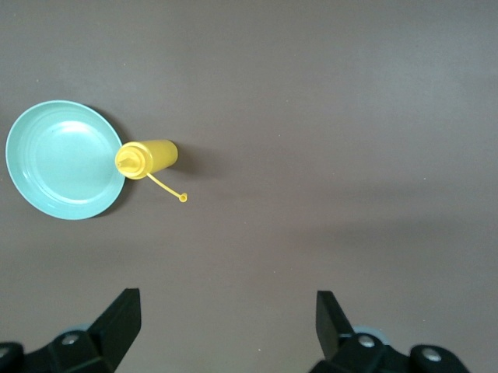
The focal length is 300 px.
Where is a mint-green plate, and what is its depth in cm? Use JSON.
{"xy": [63, 147], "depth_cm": 51.1}
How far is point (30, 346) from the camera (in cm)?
59.5
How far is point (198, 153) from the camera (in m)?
0.52
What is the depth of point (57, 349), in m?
0.10
